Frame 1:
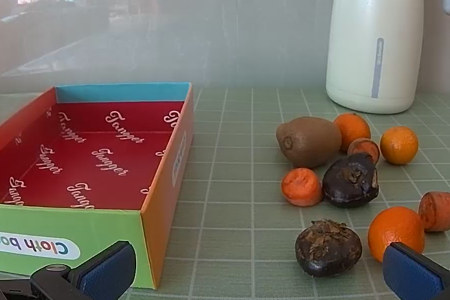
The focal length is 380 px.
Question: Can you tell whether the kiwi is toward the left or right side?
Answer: right

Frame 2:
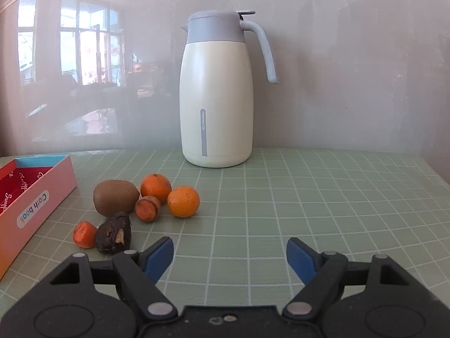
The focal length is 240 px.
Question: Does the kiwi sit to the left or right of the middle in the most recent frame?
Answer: left

